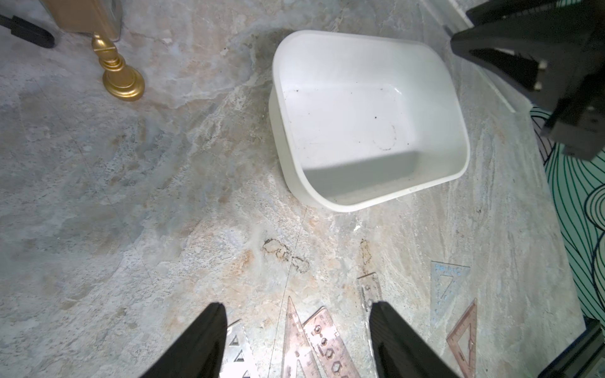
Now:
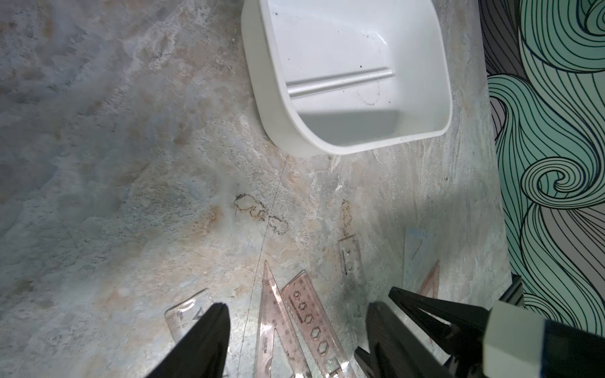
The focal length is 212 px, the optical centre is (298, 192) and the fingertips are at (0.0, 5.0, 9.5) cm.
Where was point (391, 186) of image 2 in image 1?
[413, 223]
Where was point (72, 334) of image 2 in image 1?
[147, 349]
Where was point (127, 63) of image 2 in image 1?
[188, 148]
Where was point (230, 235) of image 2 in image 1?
[260, 274]
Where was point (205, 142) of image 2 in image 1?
[241, 199]
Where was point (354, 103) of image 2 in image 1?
[369, 151]
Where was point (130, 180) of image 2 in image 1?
[188, 233]
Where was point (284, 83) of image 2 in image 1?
[299, 152]
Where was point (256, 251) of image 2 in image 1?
[281, 288]
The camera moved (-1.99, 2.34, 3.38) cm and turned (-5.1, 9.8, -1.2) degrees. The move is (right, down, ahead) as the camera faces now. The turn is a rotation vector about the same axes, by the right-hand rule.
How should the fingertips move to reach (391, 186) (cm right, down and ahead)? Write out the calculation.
Match in image 1: (413, 223)
Lens distortion: small
Corrected for the turn = (413, 223) rotated by (5.1, -9.8, 1.2) degrees = (368, 204)
Parallax in x = 368 − 391 = -23 px
Pixels from centre = 368 − 298 = 70 px
Depth = (focal length × move right − pixels from centre × move ahead) / parallax = (212 × (-1.99) − 70 × 3.38) / (-23) = (-421.88 − 236.6) / (-23) = -658.48 / (-23) = 28.6 cm
Right of the camera = (x − centre x) × depth / focal length = (391 − 298) × 28.6 / 212 = 12.5 cm
Down from the camera = (y − centre y) × depth / focal length = (186 − 192) × 28.6 / 212 = -0.8 cm
From the fingertips = (right, down, depth) − fingertips = (12.5, -0.8, 28.6) − (0.0, 5.0, 9.5) = (12.5, -5.8, 19.1) cm
Between the fingers? no
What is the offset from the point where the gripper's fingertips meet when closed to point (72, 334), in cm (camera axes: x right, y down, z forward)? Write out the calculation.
Match in image 1: (147, 349)
Lens distortion: small
Corrected for the turn = (147, 349) rotated by (5.1, -9.8, 1.2) degrees = (93, 338)
Parallax in x = 93 − 72 = 21 px
Pixels from centre = 93 − 298 = -205 px
Depth = (focal length × move right − pixels from centre × move ahead) / parallax = (212 × (-1.99) − (-205) × 3.38) / 21 = (-421.88 − (-692.9)) / 21 = 271.02 / 21 = 12.9 cm
Right of the camera ≈ -13.8 cm
Down from the camera ≈ 8.1 cm
From the fingertips = (right, down, depth) − fingertips = (-13.8, 8.1, 12.9) − (0.0, 5.0, 9.5) = (-13.8, 3.1, 3.4) cm
Between the fingers? no
